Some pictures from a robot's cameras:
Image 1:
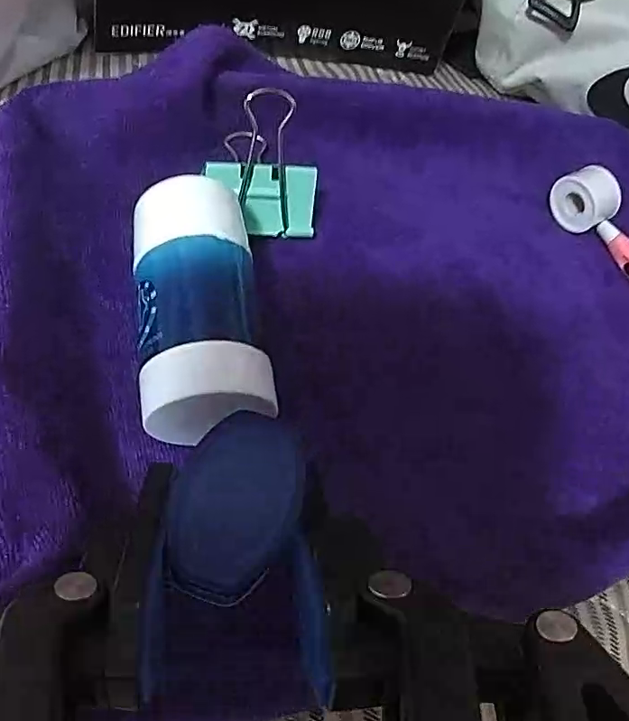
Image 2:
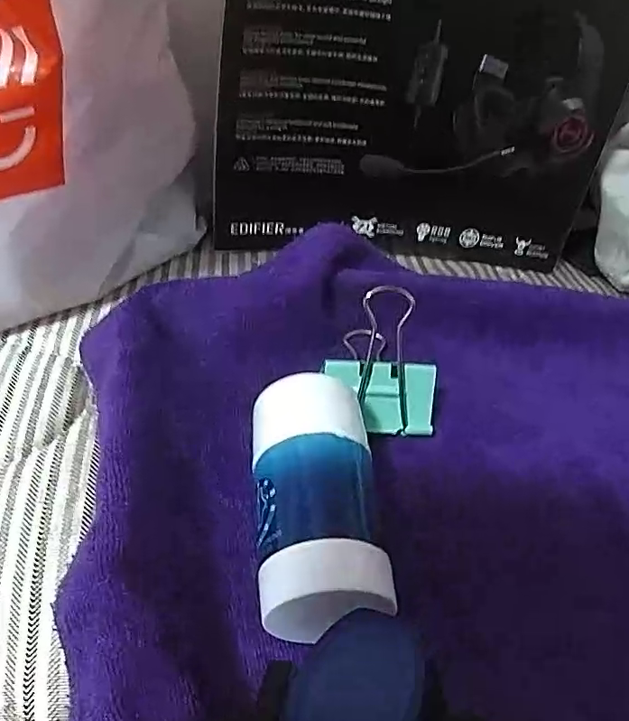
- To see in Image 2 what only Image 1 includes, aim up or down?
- down
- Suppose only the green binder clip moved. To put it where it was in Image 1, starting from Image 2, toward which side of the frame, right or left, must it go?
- left
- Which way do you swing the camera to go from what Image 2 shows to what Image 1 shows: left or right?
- right
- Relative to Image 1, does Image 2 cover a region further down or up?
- up
